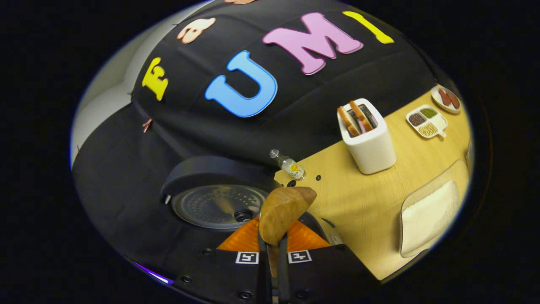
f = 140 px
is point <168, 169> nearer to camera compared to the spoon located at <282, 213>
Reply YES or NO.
NO
